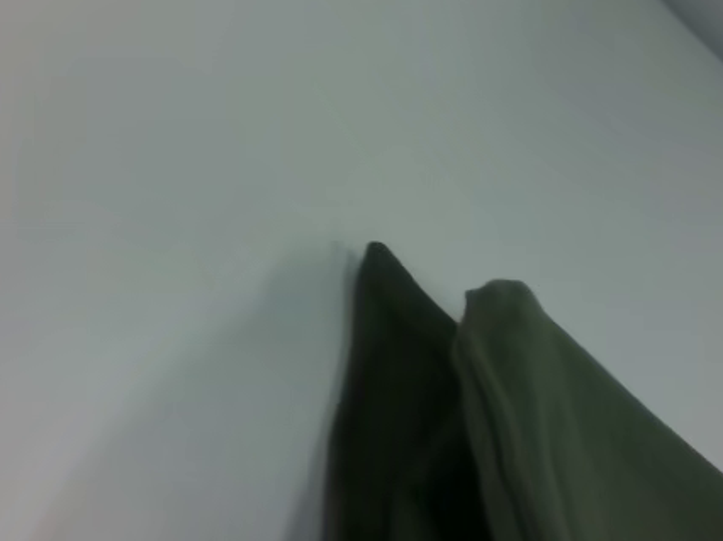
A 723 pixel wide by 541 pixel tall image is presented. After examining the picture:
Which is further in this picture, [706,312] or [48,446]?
[706,312]

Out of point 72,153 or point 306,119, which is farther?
point 306,119

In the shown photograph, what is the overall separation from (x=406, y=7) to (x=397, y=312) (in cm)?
23.8

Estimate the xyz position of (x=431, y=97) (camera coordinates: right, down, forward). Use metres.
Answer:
(0.032, -0.080, 0.479)

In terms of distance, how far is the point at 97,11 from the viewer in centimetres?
34.5

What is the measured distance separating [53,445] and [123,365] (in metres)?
0.033

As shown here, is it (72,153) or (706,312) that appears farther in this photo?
(706,312)

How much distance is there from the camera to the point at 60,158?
29.0 cm

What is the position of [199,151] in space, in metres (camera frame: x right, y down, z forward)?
(-0.053, -0.039, 0.336)

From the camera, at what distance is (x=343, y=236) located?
0.362 meters

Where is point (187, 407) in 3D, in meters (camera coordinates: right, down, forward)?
(-0.045, 0.036, 0.267)

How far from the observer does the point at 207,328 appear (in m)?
0.289

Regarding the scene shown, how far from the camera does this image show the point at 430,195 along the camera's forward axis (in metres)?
0.416

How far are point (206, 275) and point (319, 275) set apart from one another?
5.0cm

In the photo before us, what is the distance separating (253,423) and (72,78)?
122mm

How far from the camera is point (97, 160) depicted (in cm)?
30.0

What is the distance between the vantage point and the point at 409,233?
386 millimetres

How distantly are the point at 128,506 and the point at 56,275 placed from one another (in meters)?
0.064

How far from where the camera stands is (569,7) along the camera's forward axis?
0.744 m

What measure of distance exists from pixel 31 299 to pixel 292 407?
8.1cm

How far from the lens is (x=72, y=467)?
23.4 centimetres

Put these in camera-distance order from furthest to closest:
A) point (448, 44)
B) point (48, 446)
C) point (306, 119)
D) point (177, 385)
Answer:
point (448, 44) > point (306, 119) > point (177, 385) > point (48, 446)

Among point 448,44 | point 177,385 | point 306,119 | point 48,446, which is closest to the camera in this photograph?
point 48,446
